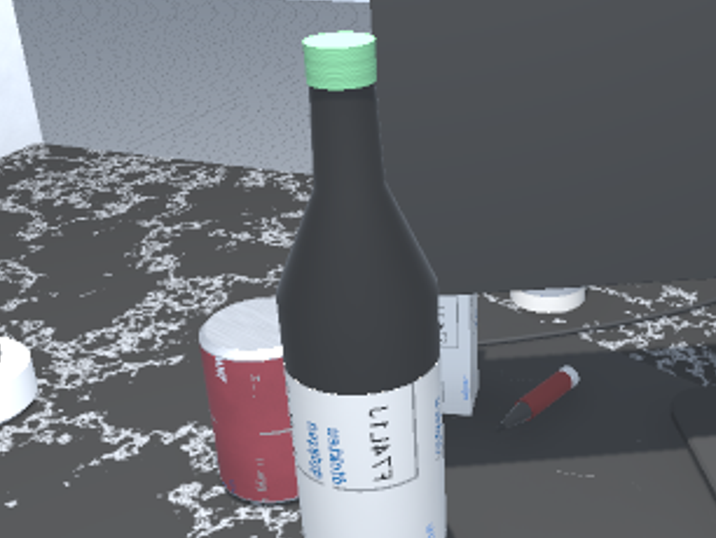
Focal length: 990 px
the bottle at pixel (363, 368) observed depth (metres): 0.44
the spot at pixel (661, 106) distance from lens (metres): 0.50
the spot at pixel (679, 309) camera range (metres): 0.80
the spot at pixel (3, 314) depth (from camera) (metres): 0.88
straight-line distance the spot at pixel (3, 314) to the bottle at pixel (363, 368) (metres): 0.54
